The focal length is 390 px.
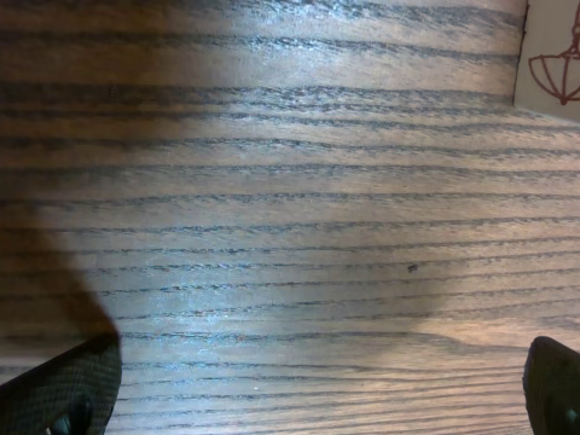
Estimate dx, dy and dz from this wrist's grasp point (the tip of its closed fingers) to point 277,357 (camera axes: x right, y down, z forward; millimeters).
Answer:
(-9, 7, 20)

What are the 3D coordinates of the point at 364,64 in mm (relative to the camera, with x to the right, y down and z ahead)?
(16, -34, 86)

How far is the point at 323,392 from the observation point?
126mm

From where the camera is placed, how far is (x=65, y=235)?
0.283ft

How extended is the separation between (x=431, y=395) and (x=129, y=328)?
109 millimetres

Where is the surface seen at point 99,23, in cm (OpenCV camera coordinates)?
(-3.4, -3.5, 7.2)

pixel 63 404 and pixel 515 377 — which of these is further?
pixel 515 377

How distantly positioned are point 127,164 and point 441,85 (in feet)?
0.241

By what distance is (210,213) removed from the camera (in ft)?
0.302

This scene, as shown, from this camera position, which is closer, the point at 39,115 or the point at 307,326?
the point at 39,115

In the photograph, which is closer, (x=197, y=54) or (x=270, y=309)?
(x=197, y=54)

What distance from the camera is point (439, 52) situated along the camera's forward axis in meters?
0.089

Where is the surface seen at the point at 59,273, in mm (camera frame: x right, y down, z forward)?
(-51, 12, 90)

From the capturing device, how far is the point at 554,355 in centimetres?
8.0

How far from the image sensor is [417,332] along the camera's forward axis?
0.413 ft

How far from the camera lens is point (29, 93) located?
0.074m

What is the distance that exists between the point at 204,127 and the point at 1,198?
1.64 inches

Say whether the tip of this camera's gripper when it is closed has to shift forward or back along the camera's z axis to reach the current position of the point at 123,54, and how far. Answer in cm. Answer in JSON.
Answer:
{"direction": "back", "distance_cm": 2.0}

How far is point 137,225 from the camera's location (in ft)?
0.293

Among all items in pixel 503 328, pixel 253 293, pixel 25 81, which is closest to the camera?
pixel 25 81

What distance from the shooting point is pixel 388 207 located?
103 millimetres

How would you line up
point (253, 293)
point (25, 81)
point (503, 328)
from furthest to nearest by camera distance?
point (503, 328)
point (253, 293)
point (25, 81)

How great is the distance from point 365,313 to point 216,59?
0.263 ft

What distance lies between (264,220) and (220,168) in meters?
0.017

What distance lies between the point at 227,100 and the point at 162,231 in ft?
0.108

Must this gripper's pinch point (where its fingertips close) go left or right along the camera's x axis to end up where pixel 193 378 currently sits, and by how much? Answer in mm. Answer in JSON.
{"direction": "left", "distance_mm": 32}

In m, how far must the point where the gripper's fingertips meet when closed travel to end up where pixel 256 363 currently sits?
0.026
